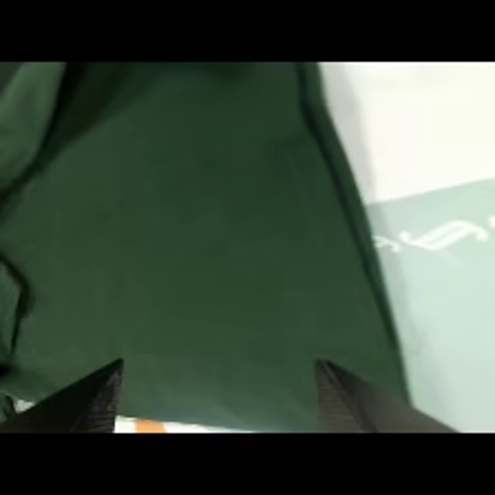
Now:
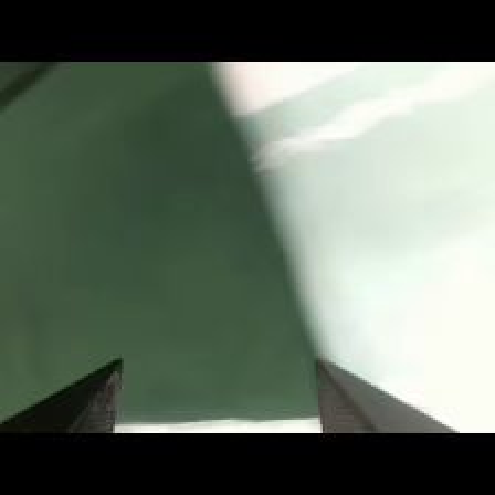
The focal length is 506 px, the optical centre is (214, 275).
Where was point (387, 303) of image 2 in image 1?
out of view
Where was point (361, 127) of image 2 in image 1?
out of view
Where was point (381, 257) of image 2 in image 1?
out of view
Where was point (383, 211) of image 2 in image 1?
out of view
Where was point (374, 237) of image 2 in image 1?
out of view
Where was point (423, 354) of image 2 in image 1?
out of view
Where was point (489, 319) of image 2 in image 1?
out of view
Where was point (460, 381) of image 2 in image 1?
out of view
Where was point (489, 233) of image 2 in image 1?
out of view
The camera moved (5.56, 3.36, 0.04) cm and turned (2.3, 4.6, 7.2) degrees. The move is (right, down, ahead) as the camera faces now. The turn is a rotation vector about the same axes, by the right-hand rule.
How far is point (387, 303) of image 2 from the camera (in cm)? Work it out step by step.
In image 1: out of view, so can't triangulate
Depth ≈ 21.3 cm
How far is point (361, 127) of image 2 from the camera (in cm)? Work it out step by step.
In image 1: out of view, so can't triangulate
Depth ≈ 19.5 cm
